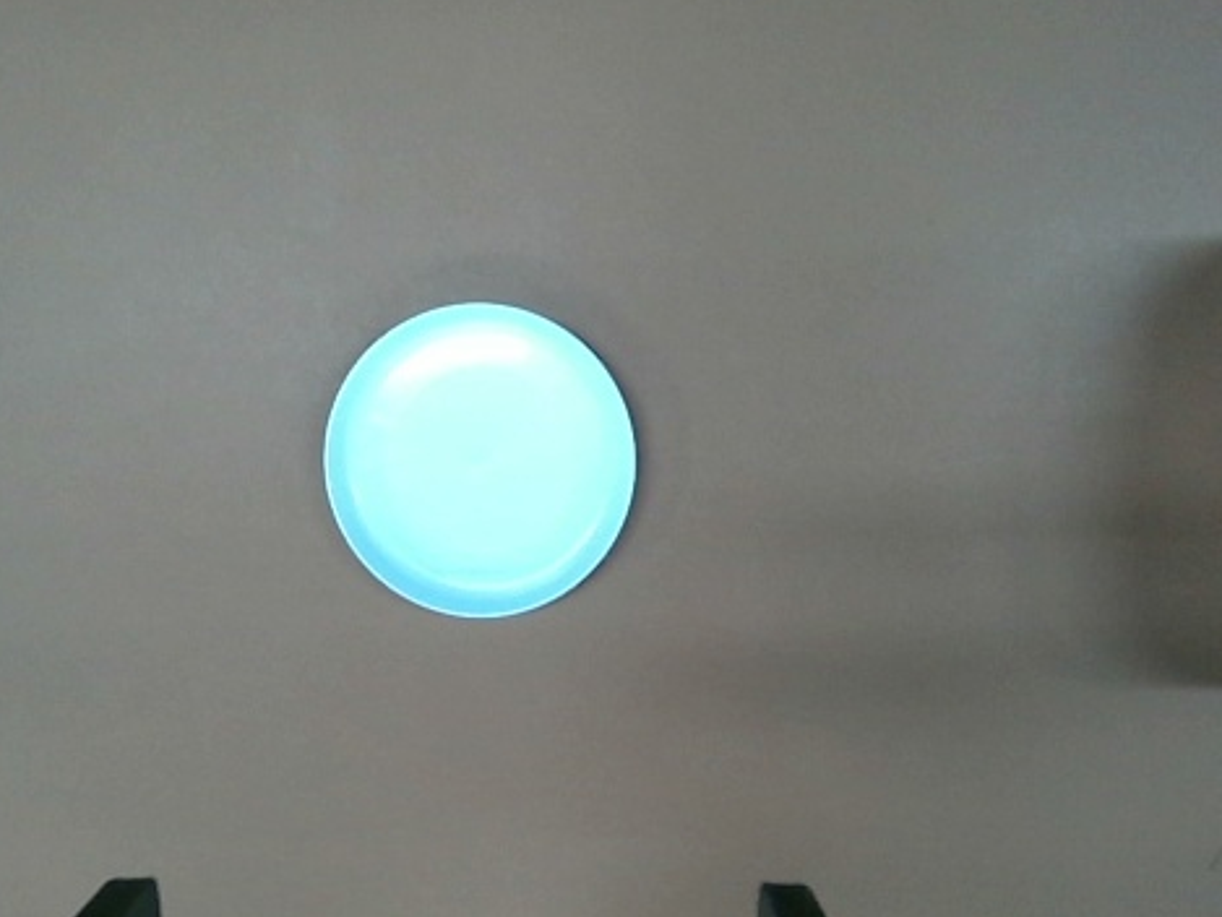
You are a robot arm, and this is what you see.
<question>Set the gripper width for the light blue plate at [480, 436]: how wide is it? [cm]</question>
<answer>Best guess: 18.4 centimeters.</answer>
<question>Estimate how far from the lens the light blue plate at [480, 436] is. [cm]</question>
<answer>Looks like 60.7 centimeters.</answer>
